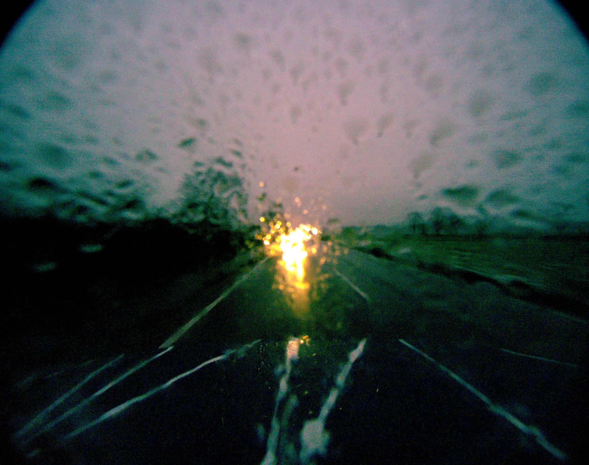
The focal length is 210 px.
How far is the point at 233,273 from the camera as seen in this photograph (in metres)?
8.78

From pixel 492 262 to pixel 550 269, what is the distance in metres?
3.31

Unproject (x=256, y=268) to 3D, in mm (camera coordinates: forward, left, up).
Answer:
(10033, 1882, -1619)

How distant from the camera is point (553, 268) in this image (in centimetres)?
1382

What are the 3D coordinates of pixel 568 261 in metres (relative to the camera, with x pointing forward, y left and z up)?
(17.11, -22.54, -2.18)

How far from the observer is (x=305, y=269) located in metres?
9.33

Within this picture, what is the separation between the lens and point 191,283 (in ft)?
26.5

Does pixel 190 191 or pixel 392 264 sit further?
pixel 190 191

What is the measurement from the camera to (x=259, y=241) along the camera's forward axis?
36.4 meters

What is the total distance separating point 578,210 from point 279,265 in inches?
391

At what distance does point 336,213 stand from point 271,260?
10410 millimetres

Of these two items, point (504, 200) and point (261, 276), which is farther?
point (261, 276)

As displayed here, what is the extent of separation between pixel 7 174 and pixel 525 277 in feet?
138

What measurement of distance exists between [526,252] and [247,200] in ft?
109

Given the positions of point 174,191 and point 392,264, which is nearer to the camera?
point 392,264

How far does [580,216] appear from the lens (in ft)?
4.97

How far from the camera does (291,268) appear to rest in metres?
9.49

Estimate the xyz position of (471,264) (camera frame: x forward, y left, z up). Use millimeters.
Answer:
(15561, -13211, -2257)

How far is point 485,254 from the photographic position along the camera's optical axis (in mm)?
22042

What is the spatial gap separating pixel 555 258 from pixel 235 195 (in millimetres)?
31677

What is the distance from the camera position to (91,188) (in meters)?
7.63

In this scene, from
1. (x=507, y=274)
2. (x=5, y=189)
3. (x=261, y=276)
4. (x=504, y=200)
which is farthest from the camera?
(x=5, y=189)

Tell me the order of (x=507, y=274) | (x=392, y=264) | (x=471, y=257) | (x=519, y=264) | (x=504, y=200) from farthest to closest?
(x=471, y=257)
(x=519, y=264)
(x=507, y=274)
(x=392, y=264)
(x=504, y=200)
